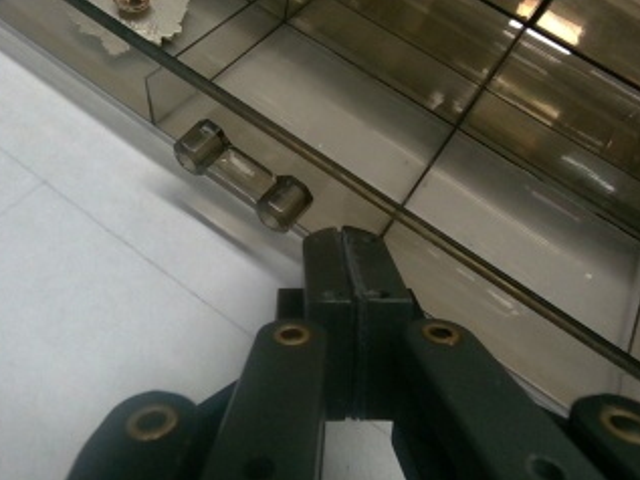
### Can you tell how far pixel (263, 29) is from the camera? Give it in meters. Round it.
0.16

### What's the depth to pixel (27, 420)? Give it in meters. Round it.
0.08

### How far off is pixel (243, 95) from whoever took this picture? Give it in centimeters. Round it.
14

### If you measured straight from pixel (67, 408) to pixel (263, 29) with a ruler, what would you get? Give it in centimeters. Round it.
14

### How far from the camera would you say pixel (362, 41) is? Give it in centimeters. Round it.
16

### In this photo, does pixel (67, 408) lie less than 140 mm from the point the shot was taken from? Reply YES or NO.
YES.

